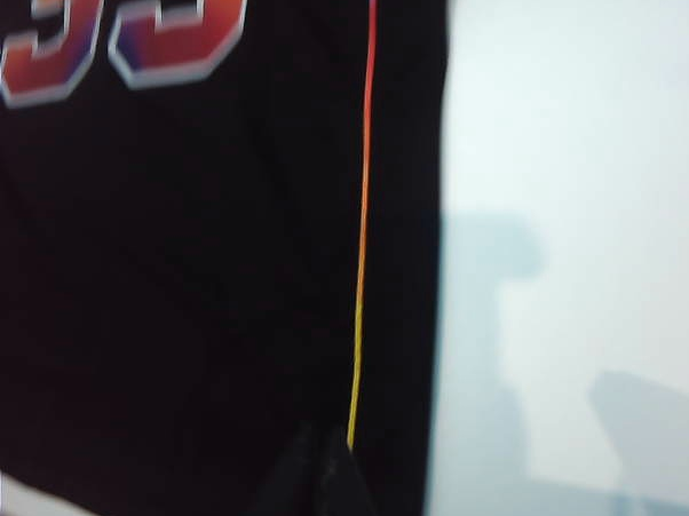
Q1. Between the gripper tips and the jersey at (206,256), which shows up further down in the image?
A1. the gripper tips

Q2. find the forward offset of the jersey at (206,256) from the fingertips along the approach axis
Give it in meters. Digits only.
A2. 0.141

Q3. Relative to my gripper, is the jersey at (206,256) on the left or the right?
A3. left

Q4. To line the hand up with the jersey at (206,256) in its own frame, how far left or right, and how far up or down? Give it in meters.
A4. left 0.072; down 0.051

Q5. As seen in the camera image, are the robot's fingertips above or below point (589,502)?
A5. above

